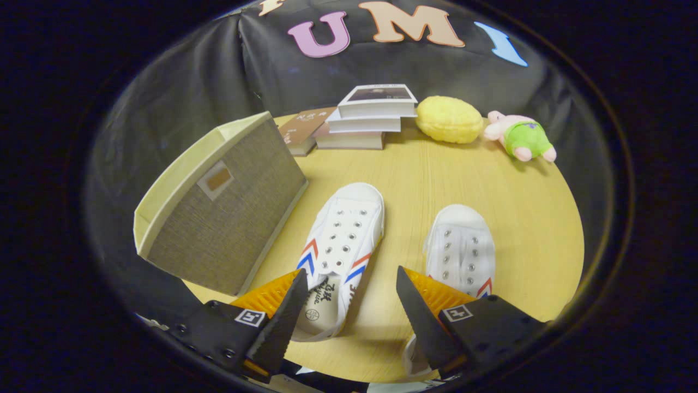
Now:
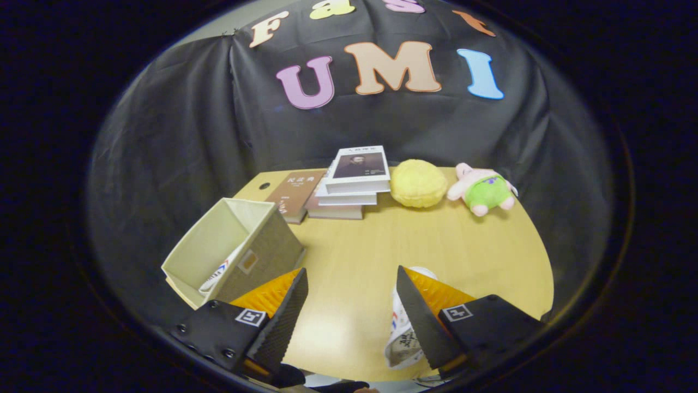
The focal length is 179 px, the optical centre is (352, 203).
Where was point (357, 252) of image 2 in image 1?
[374, 185]
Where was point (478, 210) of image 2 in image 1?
[521, 153]
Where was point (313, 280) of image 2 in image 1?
[317, 218]
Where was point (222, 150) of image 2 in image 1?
[229, 101]
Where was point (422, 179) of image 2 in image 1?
[455, 109]
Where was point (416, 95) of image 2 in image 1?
[439, 47]
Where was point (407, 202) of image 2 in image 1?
[438, 132]
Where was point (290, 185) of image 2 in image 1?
[299, 121]
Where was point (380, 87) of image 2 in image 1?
[400, 36]
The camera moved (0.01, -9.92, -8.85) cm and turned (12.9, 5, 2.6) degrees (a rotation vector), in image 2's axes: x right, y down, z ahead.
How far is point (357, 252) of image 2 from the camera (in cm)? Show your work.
In image 1: (374, 185)
Lens distortion: too large to triangulate
Estimated depth ≈ 40.3 cm
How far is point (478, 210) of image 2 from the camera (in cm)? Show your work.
In image 1: (521, 153)
Lens distortion: too large to triangulate
Estimated depth ≈ 38.0 cm
